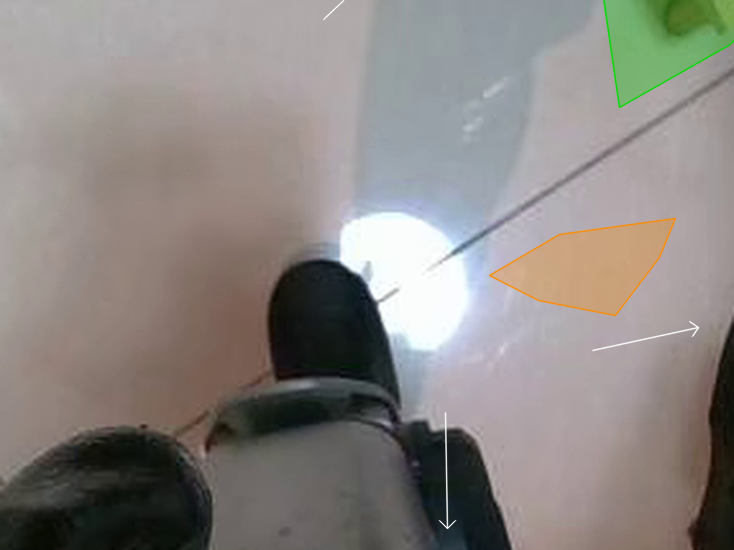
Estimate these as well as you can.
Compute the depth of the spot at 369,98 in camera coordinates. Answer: 627 mm or so.
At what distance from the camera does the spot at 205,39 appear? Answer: I'd estimate 622 mm.
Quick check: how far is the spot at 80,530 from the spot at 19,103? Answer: About 586 mm, straight-line.
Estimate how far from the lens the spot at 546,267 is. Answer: It's roughly 639 mm from the lens.
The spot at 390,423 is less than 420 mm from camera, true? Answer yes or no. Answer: Yes.
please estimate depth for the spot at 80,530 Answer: Depth: 77 mm.
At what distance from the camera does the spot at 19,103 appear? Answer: I'd say 623 mm.
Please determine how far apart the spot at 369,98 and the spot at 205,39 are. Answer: Roughly 101 mm in a straight line.
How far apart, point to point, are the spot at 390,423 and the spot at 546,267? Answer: I'd say 361 mm.
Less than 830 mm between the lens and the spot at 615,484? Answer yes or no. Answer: Yes.
